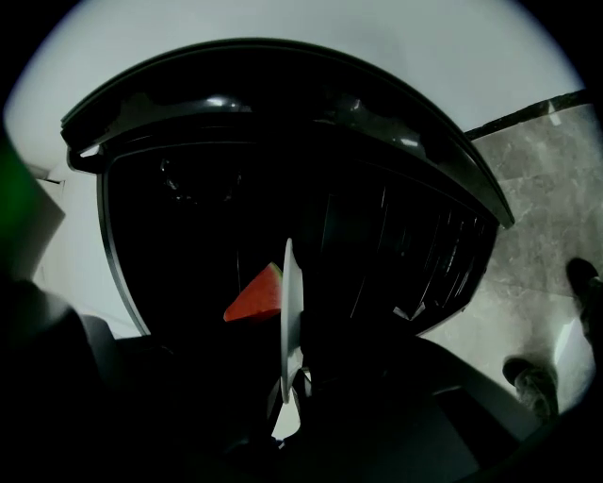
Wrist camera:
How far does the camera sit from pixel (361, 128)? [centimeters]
~8 centimeters.
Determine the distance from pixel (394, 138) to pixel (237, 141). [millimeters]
~130 millimeters.
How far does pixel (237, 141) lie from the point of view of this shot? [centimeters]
~10 centimeters.
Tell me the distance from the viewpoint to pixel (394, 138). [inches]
~3 inches.
